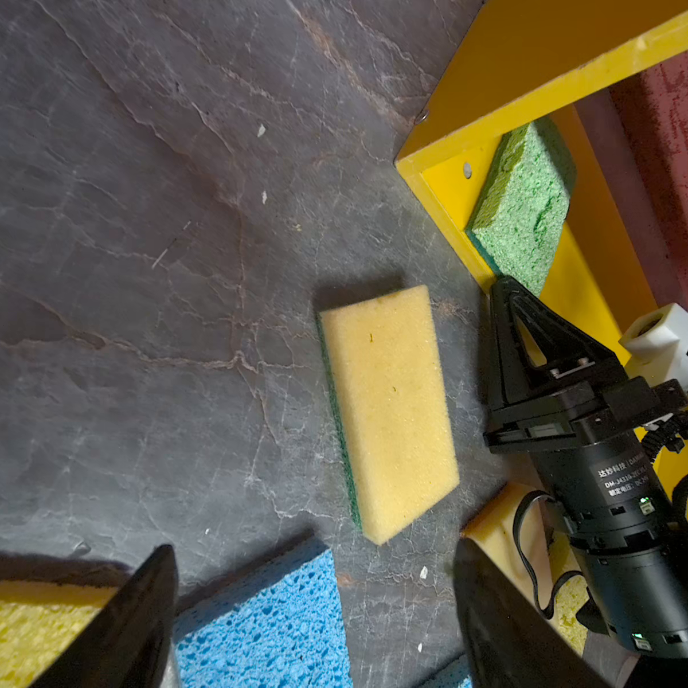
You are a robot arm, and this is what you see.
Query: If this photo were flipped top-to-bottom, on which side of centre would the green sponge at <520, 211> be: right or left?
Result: right
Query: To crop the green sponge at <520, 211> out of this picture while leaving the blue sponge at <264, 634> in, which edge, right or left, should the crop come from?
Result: right
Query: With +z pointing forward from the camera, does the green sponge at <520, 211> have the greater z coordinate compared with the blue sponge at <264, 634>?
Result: yes
